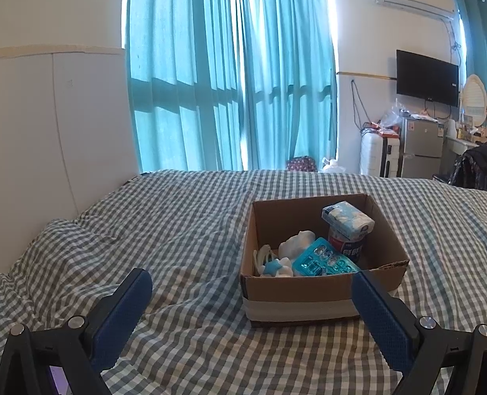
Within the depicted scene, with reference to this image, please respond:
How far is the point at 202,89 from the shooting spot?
54.92 inches

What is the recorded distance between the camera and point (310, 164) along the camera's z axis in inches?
88.88

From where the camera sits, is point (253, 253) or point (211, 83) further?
point (211, 83)

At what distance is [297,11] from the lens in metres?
1.796

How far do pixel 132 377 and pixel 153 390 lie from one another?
0.030 meters

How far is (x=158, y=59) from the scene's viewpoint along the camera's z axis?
38.45 inches

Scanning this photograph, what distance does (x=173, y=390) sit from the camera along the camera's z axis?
21.1 centimetres

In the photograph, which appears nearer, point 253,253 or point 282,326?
point 282,326

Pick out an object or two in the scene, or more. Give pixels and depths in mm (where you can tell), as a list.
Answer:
- open cardboard box (291, 289): 260 mm
- white soft toy (296, 241): 366 mm
- blue-white tissue pack (347, 220): 329 mm
- teal ice tray (325, 259): 333 mm
- white headboard panel (24, 129)
- checked bedspread (181, 326): 298 mm

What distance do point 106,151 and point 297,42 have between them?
205.8 cm

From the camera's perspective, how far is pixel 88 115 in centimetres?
59.2

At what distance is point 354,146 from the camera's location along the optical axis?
6.798 ft

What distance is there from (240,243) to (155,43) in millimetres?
1031

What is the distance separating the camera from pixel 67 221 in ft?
1.610

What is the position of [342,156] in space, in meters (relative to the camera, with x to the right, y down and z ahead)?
(0.939, -0.399, 2.150)

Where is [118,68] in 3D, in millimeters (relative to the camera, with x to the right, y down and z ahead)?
(-441, -451, 680)

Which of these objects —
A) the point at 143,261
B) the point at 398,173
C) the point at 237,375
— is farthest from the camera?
the point at 398,173

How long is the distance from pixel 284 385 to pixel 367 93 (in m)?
2.284
